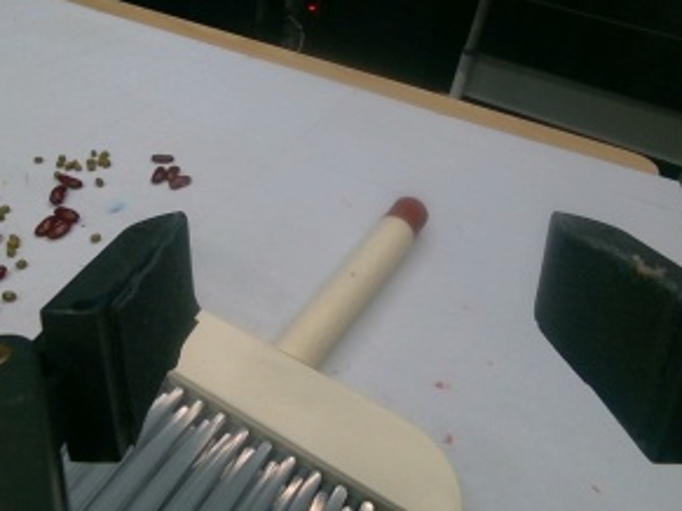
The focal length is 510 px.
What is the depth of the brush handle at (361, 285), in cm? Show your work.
True size ≈ 2.2 cm
Opposite edges: (339, 267), (374, 295)
Apparent size = sqrt((374 - 339)^2 + (295 - 267)^2) = 45 px
Depth = focal length * true size / apparent size = 510 * 2.2 / 45 = 24.9 cm
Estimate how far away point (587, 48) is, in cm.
149.6
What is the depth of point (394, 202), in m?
0.311
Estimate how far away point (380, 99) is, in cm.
46.9
